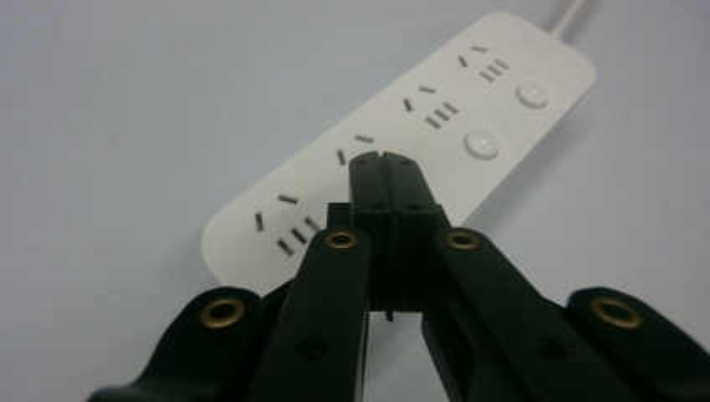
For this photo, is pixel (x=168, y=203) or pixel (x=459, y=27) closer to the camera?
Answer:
pixel (x=168, y=203)
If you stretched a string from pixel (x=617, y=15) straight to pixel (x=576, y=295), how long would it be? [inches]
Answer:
11.3
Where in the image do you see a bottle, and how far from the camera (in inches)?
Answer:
Not found
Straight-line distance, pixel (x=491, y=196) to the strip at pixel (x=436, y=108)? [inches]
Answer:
1.9
